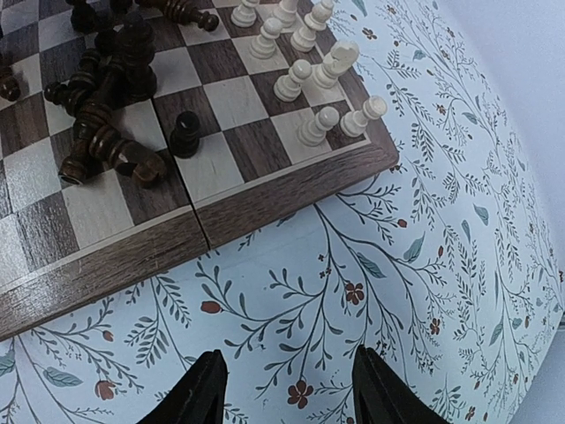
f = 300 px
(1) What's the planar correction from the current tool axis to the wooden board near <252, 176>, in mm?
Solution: 18 mm left and 37 mm up
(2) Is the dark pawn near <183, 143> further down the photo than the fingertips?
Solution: no
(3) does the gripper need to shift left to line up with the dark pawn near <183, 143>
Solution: yes
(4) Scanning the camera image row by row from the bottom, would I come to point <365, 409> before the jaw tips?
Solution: yes
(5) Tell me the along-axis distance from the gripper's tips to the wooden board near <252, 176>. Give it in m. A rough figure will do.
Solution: approximately 0.08 m
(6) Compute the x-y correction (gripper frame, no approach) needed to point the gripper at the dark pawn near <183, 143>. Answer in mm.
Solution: 47 mm left and 59 mm up
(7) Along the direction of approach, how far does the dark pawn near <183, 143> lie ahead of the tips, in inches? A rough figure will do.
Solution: approximately 3 in
